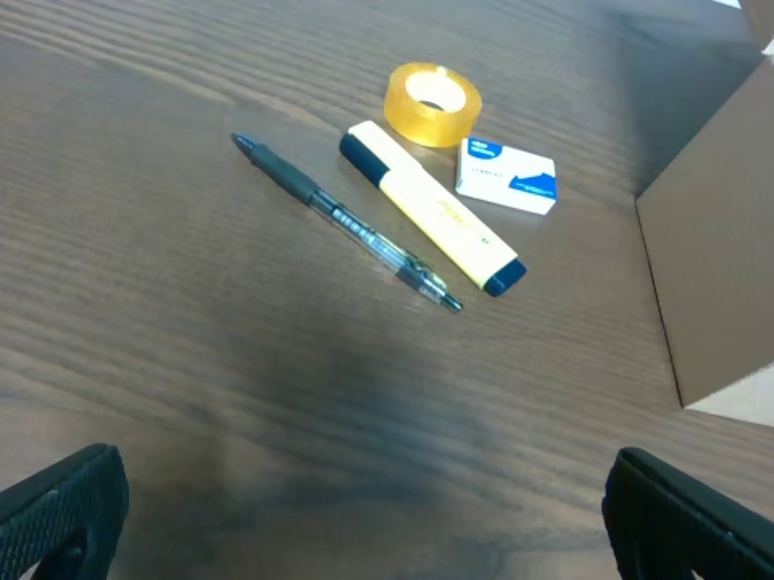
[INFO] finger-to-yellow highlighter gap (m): 0.178
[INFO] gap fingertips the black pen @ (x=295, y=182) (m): 0.184
